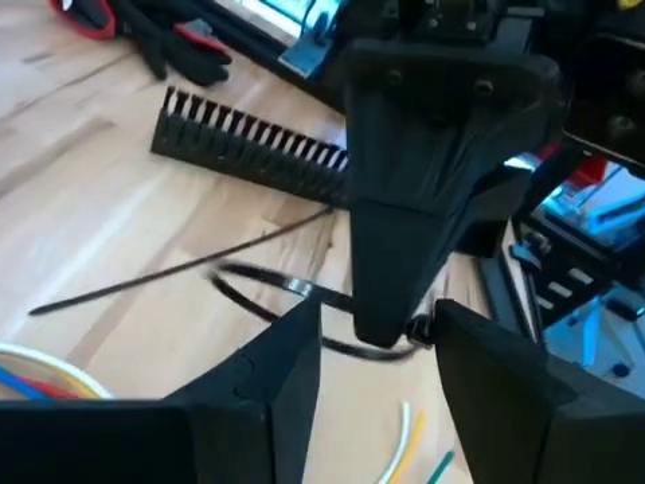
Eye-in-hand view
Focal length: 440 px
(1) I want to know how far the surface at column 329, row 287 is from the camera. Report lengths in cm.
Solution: 41.5 centimeters
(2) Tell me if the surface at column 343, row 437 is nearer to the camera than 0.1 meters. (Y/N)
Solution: N
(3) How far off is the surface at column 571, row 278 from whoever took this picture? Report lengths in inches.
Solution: 28.5 inches
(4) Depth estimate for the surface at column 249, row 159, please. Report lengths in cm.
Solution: 45.6 centimeters
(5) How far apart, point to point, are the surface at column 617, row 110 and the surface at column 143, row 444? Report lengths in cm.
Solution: 17.1 centimeters
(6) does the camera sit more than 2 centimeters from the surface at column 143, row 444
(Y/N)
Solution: Y
